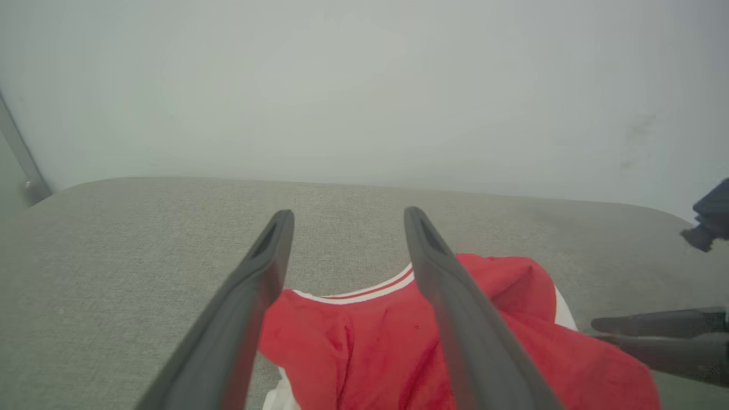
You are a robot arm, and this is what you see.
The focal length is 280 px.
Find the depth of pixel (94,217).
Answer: About 32.9 cm.
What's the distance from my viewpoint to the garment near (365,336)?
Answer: About 18.0 cm.
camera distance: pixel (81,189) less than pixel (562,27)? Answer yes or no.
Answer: Yes.
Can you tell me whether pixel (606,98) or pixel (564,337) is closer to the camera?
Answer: Pixel (564,337).
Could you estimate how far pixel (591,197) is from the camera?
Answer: About 71.3 cm.
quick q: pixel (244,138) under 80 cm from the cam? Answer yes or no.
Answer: Yes.
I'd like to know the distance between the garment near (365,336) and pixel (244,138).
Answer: About 52.1 cm.
